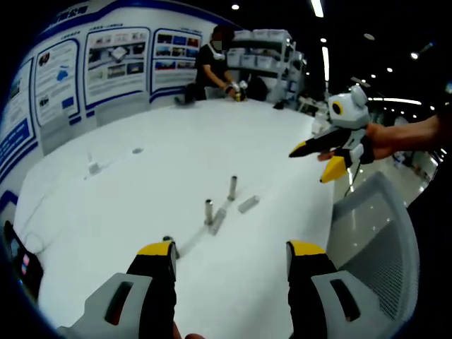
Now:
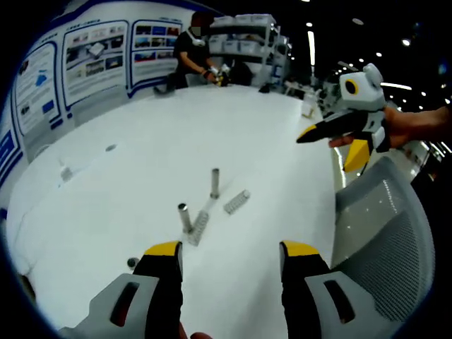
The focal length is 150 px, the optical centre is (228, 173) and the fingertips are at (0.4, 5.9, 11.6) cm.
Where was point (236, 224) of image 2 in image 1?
[247, 222]
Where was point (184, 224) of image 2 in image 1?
[207, 217]
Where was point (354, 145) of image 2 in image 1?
[332, 160]
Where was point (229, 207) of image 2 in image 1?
[242, 208]
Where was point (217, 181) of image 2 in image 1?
[235, 186]
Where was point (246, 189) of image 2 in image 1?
[256, 194]
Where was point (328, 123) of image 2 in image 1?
[317, 140]
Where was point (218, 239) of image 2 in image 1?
[232, 231]
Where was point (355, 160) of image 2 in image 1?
[331, 173]
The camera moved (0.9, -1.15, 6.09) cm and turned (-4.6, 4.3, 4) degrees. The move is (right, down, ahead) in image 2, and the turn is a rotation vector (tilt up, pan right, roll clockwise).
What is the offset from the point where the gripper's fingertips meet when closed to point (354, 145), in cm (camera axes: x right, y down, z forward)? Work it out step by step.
Match in image 1: (332, 160)
Lens distortion: too large to triangulate
Depth ≈ 12.8 cm
Right of the camera ≈ 14.8 cm
Down from the camera ≈ -3.3 cm
Offset = (right, down, depth) − fingertips = (14.8, -3.3, 12.8) − (0.4, 5.9, 11.6) = (14.4, -9.2, 1.2) cm
Between the fingers? no
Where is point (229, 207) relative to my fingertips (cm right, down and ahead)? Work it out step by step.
Match in image 1: (242, 208)
Lens distortion: too large to triangulate
Depth ≈ 23.4 cm
Right of the camera ≈ 0.2 cm
Down from the camera ≈ 5.5 cm
Offset = (right, down, depth) − fingertips = (0.2, 5.5, 23.4) − (0.4, 5.9, 11.6) = (-0.2, -0.4, 11.8) cm
Between the fingers? no
